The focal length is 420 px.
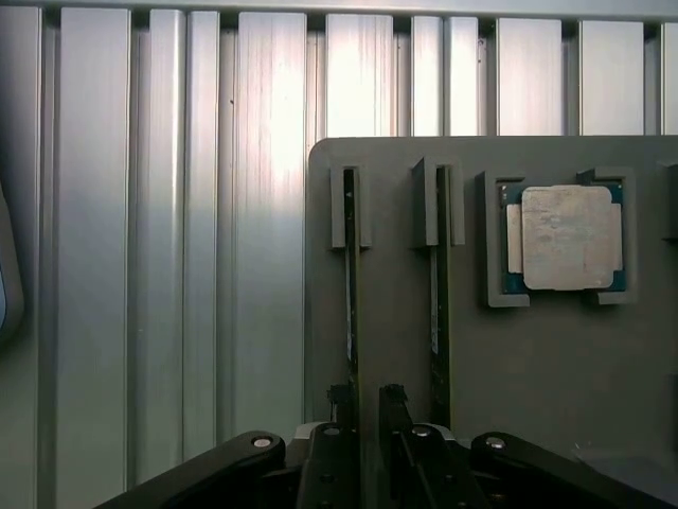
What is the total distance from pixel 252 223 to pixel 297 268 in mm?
29

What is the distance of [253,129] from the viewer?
19.1cm

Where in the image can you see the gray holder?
(529,360)

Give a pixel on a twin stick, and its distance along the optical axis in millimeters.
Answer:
[441, 287], 169 millimeters

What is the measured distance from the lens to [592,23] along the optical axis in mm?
196

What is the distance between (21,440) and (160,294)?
89 millimetres

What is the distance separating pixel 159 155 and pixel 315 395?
12.9 cm

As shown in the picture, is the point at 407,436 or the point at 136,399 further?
the point at 136,399

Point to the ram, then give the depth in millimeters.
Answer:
(350, 287), 174 millimeters

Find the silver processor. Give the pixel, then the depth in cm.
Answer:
(568,240), 17.1 cm

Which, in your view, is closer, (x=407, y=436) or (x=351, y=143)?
(x=407, y=436)

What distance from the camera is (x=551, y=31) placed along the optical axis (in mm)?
195

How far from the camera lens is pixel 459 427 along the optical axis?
0.182 m

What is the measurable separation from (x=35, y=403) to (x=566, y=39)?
0.298 metres

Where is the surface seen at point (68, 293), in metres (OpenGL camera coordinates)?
(-0.122, -0.015, -0.186)

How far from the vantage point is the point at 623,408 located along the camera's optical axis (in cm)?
18.4

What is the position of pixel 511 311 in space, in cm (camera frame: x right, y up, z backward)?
(7.6, -2.3, -18.3)

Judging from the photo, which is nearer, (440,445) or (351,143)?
(440,445)

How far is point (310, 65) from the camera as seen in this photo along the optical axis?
19.7cm

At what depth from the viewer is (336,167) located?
167 millimetres

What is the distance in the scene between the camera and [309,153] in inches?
7.35
